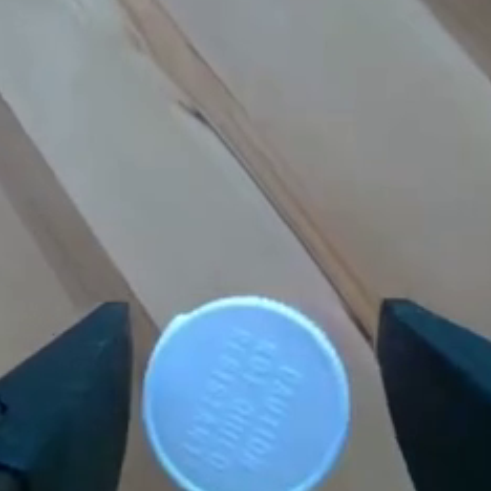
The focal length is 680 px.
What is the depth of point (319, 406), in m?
0.085
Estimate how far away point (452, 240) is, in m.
0.142
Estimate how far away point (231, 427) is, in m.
0.087
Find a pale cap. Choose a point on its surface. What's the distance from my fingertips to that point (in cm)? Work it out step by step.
Where the fingertips would meet: at (267, 328), depth ≈ 10.9 cm
Pale cap: at (246, 403), depth ≈ 8.7 cm
Forward = object depth - fingertip depth = 8.7 - 10.9 = -2.2 cm
Right of the fingertips ≈ -0.5 cm
Down from the fingertips ≈ 0.6 cm
Total distance = sqrt(forward^2 + right^2 + down^2) = sqrt((-2.2)^2 + (-0.5)^2 + 0.6^2) = 2.3 cm
